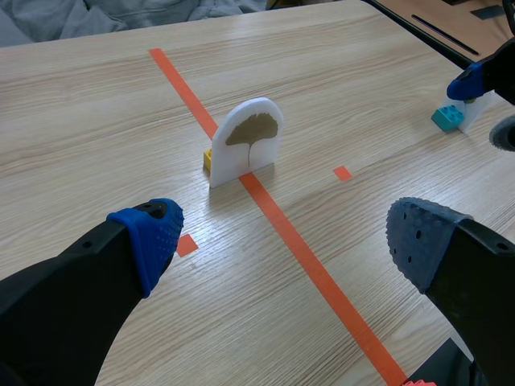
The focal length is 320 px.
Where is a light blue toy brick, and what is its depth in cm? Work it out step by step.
Pixel: (447, 117)
Edges: (439, 108), (457, 127)
Apparent size = √((457 - 439)² + (127 - 108)²) = 26 px
Real size ≈ 4.1 cm
Distance from the camera = focal length × real size / apparent size = 320 × 4.1 / 26 = 50.5 cm
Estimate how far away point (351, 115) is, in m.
0.480
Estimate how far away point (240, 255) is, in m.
0.319
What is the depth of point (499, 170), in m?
0.464
